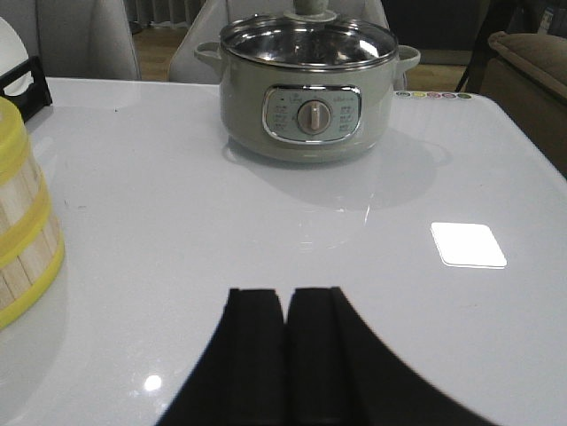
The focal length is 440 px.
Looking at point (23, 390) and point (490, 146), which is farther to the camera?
point (490, 146)

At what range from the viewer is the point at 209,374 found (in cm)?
8.0

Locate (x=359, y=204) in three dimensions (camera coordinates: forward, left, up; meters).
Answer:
(0.533, -0.096, -0.002)

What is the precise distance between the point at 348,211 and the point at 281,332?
0.433m

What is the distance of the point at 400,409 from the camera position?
68mm

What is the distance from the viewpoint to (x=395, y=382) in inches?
2.98

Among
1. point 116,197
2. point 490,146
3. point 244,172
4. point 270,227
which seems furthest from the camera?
point 490,146

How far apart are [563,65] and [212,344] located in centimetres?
149.4

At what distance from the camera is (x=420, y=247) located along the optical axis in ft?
1.544

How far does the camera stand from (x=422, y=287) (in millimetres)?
423

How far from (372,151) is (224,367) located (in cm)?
59.1

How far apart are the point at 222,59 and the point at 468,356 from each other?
44.0 cm

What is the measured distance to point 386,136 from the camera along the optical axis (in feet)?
2.252

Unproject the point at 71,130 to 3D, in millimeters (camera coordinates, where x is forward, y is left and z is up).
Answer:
(671, 320, 111)

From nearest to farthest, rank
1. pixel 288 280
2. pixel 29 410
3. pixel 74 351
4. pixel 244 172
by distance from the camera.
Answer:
pixel 29 410 < pixel 74 351 < pixel 288 280 < pixel 244 172

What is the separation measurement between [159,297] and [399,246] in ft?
0.825

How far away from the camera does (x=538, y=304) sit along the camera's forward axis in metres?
0.411

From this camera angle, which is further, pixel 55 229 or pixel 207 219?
pixel 207 219

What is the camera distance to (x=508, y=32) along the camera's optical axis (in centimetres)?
193.9

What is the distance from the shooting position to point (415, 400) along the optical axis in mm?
71

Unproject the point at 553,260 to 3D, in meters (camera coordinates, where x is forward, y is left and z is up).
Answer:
(0.463, -0.287, -0.061)

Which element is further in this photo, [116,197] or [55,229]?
[116,197]

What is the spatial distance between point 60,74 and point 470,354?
0.958 m
